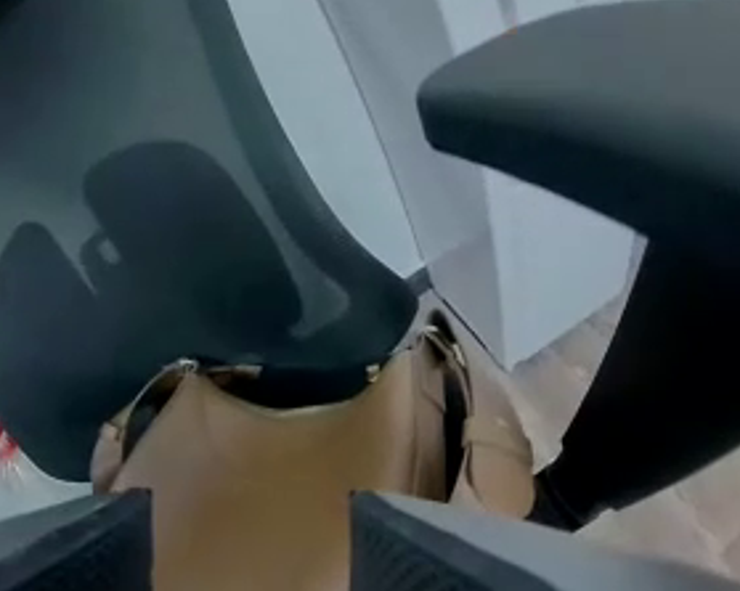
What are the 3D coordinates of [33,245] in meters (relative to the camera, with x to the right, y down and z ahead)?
(-0.327, -0.053, 0.302)

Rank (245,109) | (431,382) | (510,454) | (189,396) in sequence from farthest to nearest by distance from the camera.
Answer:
(189,396), (245,109), (431,382), (510,454)

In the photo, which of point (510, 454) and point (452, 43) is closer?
point (510, 454)

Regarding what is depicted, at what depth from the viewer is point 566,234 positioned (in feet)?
1.939

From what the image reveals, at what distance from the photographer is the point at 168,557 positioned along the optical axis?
0.224 meters

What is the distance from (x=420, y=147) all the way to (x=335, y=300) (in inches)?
11.69

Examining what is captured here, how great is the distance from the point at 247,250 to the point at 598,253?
0.586 m

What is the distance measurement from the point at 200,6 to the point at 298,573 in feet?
1.461

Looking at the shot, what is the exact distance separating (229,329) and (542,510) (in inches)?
11.84

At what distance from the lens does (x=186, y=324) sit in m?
0.358

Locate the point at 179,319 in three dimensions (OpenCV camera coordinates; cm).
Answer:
(-18.1, 2.3, 35.4)

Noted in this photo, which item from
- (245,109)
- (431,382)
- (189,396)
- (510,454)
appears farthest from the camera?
(189,396)

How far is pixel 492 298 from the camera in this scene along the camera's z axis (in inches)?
25.29

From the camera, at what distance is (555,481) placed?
0.836ft

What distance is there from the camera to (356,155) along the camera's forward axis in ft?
2.244

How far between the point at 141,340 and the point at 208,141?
0.672 ft

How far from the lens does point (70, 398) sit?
34.4 centimetres

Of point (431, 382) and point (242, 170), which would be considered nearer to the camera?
point (431, 382)

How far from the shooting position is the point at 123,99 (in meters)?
0.296

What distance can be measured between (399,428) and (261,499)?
0.361ft

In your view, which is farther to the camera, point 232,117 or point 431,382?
point 232,117

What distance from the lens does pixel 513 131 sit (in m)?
0.090

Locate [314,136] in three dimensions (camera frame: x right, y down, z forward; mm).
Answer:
(-81, -259, 626)
